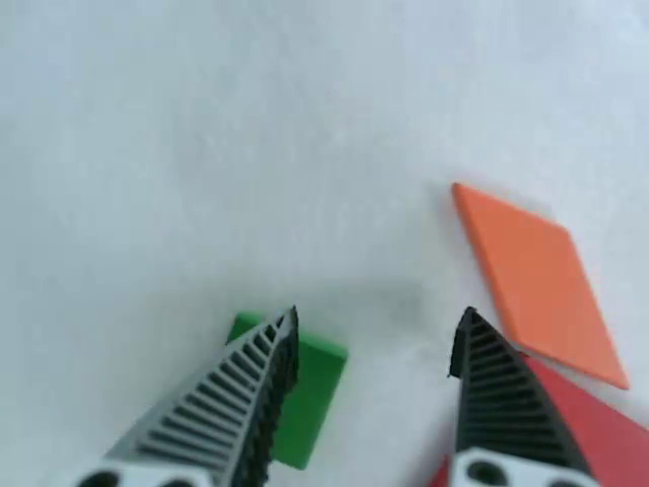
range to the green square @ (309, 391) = 13.5 cm
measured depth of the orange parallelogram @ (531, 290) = 13.1 cm
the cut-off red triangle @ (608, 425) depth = 12.7 cm
